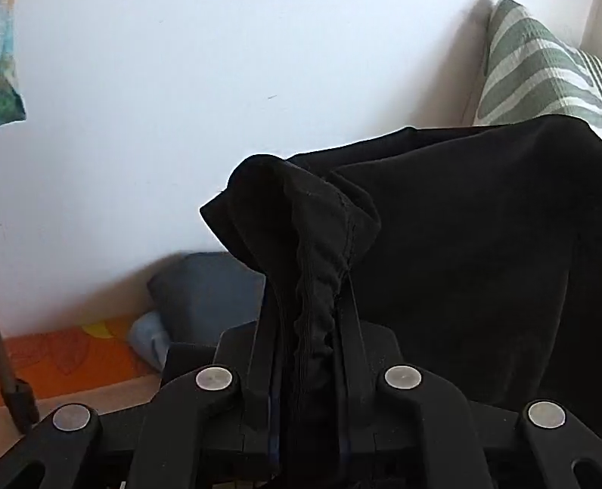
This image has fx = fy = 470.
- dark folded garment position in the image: [196, 294]
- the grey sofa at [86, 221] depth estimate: no grey sofa visible
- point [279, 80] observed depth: 41 cm
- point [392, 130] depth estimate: 55 cm
